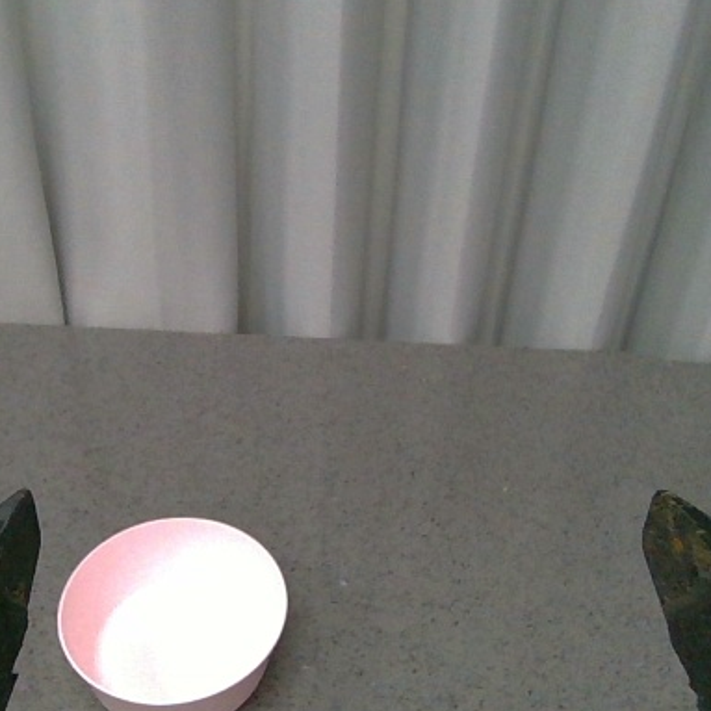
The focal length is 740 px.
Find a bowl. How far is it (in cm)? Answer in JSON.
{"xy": [175, 622], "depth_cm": 44.1}
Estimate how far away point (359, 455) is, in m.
0.574
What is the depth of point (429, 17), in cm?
61.8
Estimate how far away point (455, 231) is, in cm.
68.4
